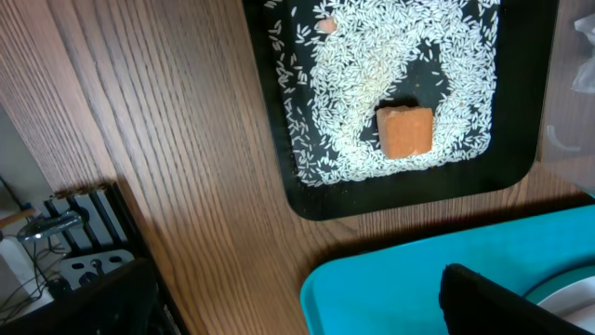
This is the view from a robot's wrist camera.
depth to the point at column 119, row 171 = 25.7 centimeters.
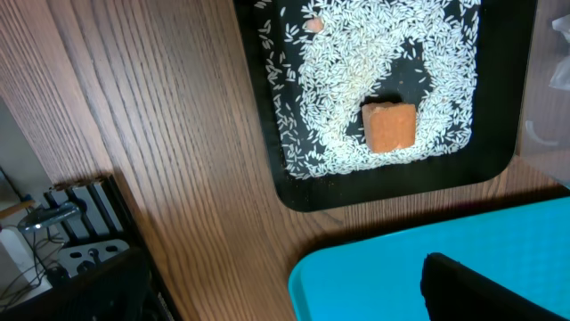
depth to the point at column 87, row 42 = 21.7 centimeters.
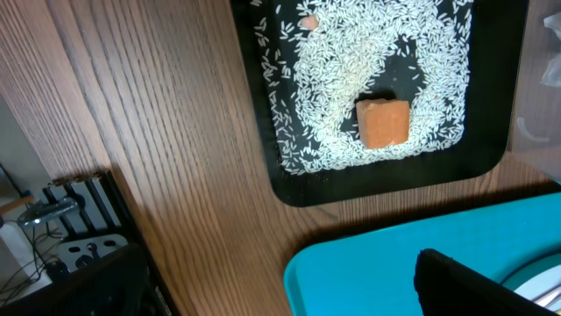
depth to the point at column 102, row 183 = 25.7 centimeters.
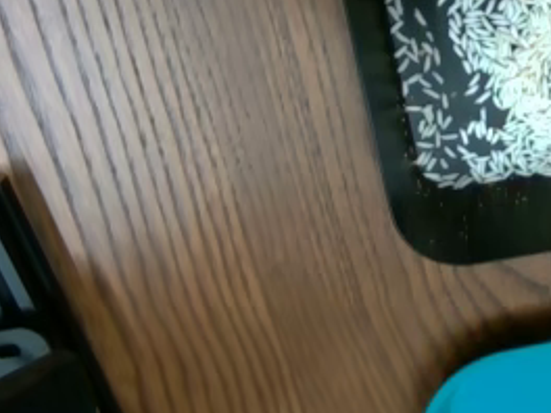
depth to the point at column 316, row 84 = 25.2 centimeters.
